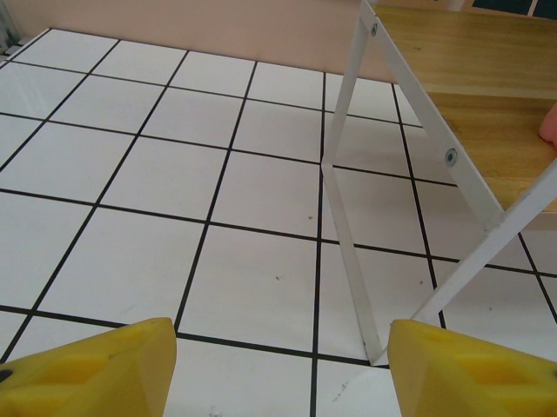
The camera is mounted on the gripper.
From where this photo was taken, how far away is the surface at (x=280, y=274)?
about 27.9 cm

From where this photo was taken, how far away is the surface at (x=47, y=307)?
about 24.0 cm

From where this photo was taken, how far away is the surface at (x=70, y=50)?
about 45.8 cm

